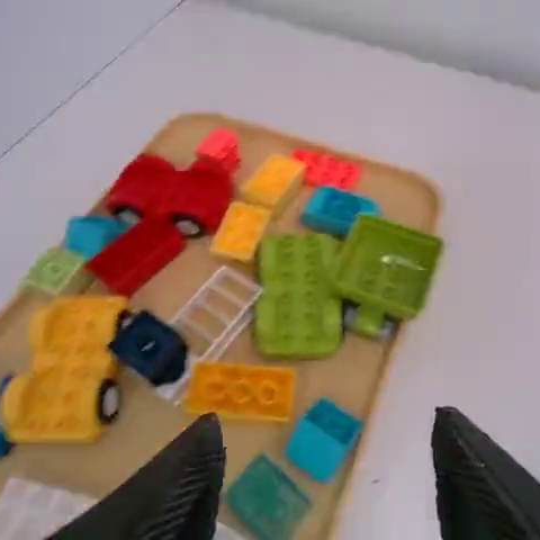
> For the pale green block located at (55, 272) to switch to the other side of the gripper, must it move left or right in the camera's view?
right
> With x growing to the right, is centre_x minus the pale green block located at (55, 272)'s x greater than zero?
yes
